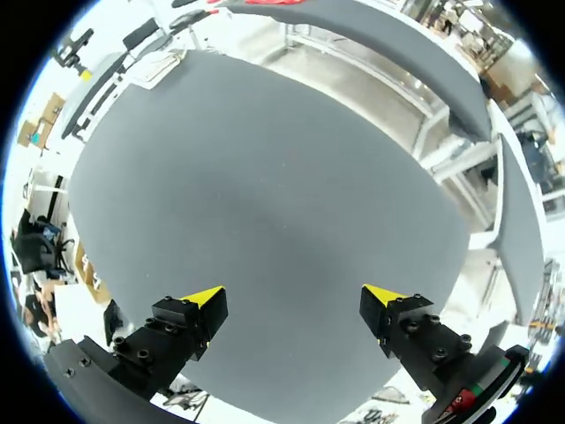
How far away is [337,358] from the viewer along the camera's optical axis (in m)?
0.274

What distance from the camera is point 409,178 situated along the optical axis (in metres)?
0.328

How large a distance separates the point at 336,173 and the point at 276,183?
0.353 feet

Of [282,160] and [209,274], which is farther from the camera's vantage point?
[282,160]

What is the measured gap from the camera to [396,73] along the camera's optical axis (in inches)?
45.93

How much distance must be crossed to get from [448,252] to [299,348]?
1.231 feet

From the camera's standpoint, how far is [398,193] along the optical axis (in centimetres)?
32.2

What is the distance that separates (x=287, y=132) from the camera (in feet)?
1.073

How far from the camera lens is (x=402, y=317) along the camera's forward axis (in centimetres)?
6.7

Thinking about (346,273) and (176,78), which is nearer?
(346,273)

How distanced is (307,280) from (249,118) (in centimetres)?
32.2

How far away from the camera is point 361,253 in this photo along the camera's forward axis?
0.995 ft

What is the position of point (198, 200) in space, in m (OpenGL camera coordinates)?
(-0.169, 0.033, -0.302)

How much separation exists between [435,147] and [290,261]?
5.749 ft

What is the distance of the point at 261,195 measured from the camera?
309 mm

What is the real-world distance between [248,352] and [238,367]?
0.047 metres

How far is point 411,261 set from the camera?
1.002 feet

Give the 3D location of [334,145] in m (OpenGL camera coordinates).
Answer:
(0.077, 0.140, -0.328)

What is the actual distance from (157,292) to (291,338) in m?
0.270

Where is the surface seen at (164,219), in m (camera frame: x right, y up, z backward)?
(-0.243, 0.000, -0.295)
